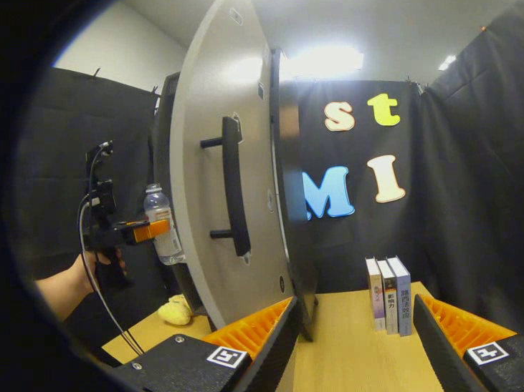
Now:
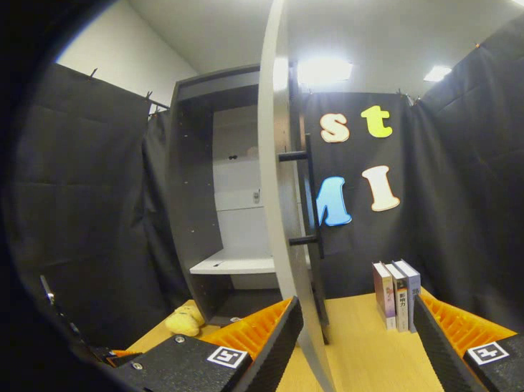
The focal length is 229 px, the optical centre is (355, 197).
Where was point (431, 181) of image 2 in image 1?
[439, 172]
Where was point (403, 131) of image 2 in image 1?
[412, 120]
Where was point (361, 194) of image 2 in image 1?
[365, 184]
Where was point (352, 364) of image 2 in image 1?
[335, 365]
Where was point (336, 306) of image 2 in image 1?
[326, 303]
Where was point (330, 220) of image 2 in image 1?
[332, 211]
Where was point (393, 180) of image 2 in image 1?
[399, 170]
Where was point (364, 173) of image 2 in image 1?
[369, 163]
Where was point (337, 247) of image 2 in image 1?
[337, 239]
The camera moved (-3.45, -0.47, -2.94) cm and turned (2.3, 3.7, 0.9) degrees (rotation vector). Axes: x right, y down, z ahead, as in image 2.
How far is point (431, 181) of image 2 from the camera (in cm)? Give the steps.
Match in image 1: (439, 172)
Lens distortion: small
Corrected for the turn = (439, 172) rotated by (-2.3, -3.7, -0.9) degrees = (422, 181)
Parallax in x = 422 − 431 = -9 px, too small to triangulate
Depth ≈ 65.8 cm
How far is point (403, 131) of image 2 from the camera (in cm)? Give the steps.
Match in image 1: (412, 120)
Lens distortion: too large to triangulate
Depth ≈ 79.9 cm
